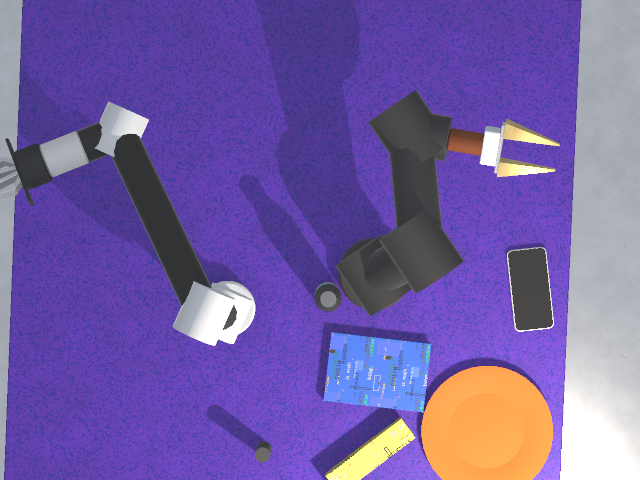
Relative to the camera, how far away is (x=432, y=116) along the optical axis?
317.2 centimetres

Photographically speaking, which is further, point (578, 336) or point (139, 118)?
point (578, 336)

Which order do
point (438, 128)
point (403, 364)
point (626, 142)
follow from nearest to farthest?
1. point (438, 128)
2. point (403, 364)
3. point (626, 142)

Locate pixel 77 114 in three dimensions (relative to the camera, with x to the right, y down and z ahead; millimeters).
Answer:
(-470, -243, 3425)

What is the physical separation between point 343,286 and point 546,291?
0.40 m

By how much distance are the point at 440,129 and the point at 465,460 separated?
0.69m

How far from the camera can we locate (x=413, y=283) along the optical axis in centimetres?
313.2

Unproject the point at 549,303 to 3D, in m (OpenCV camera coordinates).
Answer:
(0.445, 0.123, 3.424)

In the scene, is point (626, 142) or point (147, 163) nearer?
point (147, 163)

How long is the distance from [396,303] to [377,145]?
1.014 feet

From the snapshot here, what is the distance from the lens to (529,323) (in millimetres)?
3425

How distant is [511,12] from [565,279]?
1.733 feet

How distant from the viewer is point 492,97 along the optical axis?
11.237ft

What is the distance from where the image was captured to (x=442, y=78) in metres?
3.42

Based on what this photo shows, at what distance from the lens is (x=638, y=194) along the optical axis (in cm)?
409.2

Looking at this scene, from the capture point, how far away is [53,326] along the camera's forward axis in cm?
343.2

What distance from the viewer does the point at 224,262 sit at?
343.0cm
